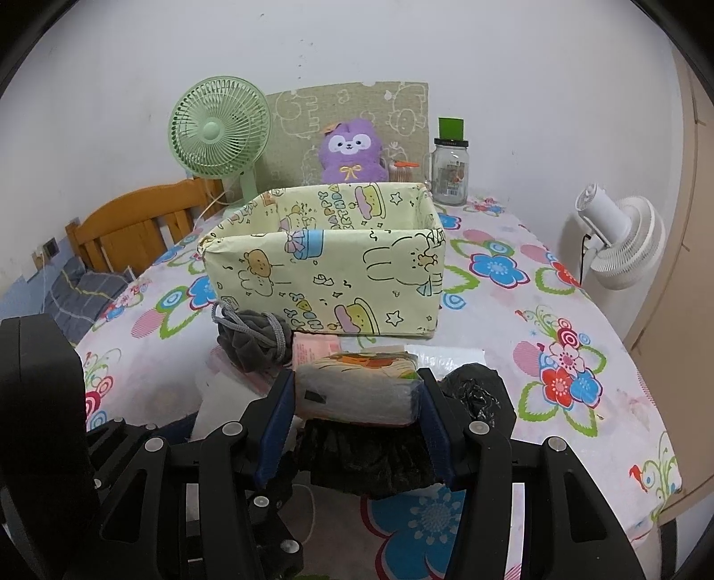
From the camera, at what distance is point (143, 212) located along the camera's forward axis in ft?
2.215

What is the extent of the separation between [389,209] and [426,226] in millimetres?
104

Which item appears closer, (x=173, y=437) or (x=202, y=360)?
(x=173, y=437)

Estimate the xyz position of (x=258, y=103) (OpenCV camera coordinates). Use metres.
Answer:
(-0.175, -0.367, 0.378)

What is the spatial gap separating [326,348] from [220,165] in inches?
17.38

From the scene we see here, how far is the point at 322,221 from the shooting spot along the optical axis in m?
0.323

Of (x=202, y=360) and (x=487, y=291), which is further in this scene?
(x=487, y=291)

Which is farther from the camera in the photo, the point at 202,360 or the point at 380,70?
the point at 380,70

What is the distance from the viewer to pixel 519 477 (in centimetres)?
6.0

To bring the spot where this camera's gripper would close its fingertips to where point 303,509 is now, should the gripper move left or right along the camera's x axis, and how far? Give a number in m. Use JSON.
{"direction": "left", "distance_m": 0.031}

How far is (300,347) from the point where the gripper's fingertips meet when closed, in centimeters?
9.4

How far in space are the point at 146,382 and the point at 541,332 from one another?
1.274 ft

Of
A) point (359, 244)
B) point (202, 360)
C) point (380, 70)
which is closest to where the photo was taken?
point (359, 244)

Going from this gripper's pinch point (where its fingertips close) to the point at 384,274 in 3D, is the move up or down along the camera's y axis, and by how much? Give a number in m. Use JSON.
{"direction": "up", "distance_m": 0.058}

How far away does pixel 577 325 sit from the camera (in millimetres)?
221

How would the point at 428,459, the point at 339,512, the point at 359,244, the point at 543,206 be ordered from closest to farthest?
1. the point at 428,459
2. the point at 339,512
3. the point at 359,244
4. the point at 543,206

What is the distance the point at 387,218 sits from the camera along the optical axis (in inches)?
12.23

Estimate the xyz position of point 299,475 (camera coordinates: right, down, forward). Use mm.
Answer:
(-35, 106, 145)

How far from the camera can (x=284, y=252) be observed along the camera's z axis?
0.621ft

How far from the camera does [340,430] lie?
10.6cm

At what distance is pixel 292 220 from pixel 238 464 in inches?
12.17

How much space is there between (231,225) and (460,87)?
2.037 feet

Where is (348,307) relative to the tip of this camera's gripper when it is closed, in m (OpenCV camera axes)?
(-0.006, -0.035, 0.087)

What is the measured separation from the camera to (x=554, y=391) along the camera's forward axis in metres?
0.169

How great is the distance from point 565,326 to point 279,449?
28.3cm

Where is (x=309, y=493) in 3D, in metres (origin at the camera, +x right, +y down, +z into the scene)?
(-0.027, 0.112, 0.135)

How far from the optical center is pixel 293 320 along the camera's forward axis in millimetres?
233
